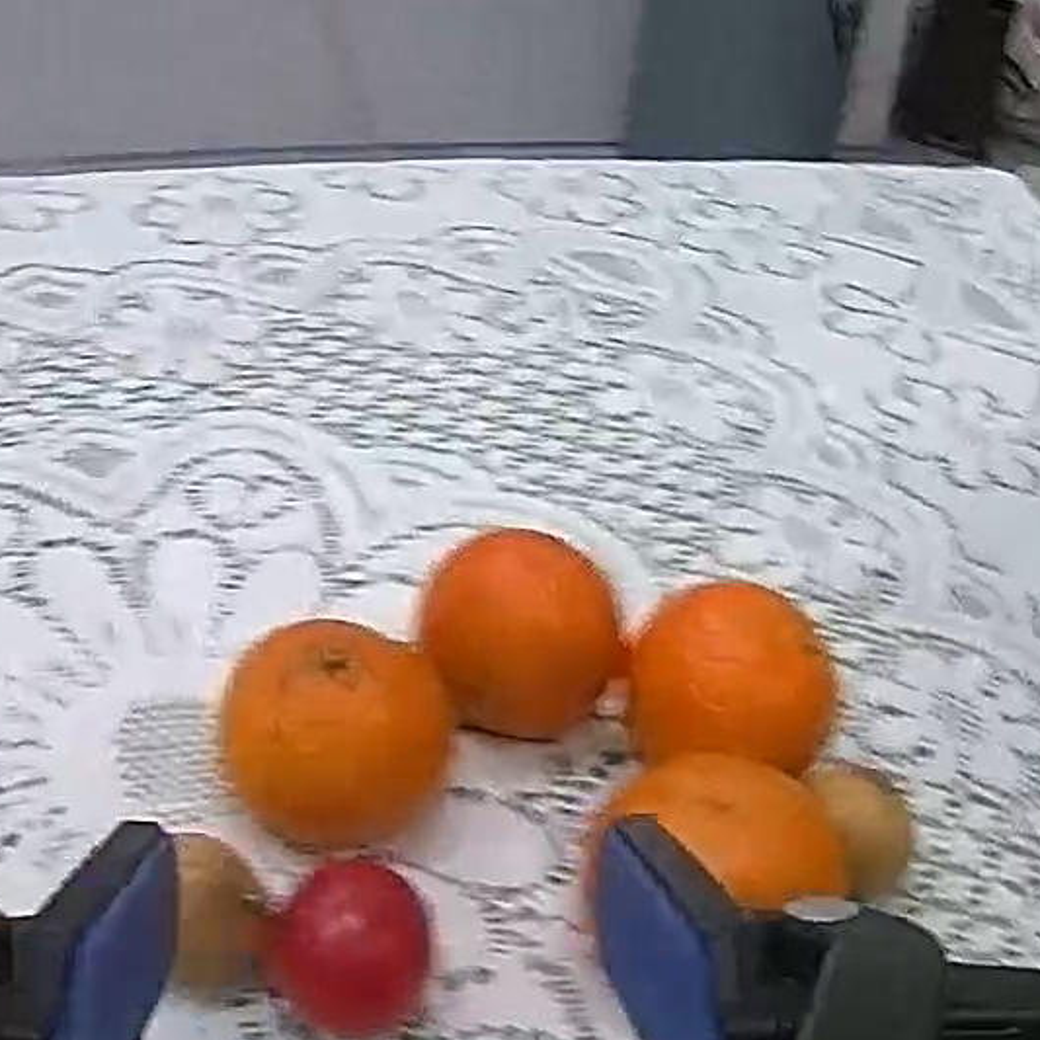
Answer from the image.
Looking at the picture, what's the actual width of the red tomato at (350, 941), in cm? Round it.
3 centimetres.
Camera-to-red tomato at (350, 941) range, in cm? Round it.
24 centimetres.
